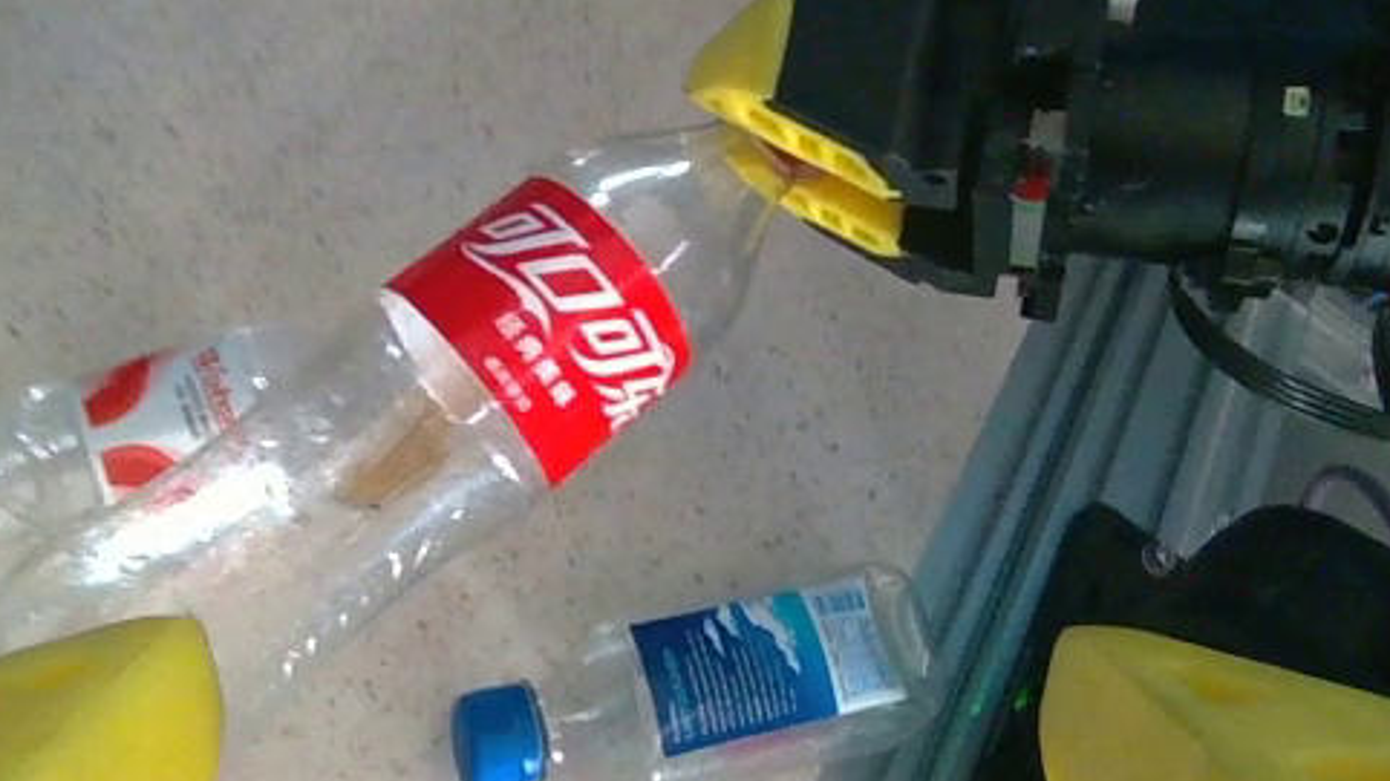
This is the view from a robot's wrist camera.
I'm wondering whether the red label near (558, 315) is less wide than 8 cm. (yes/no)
Yes.
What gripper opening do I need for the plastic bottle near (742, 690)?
About 4.9 cm.
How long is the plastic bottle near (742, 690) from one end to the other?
About 16.0 cm.
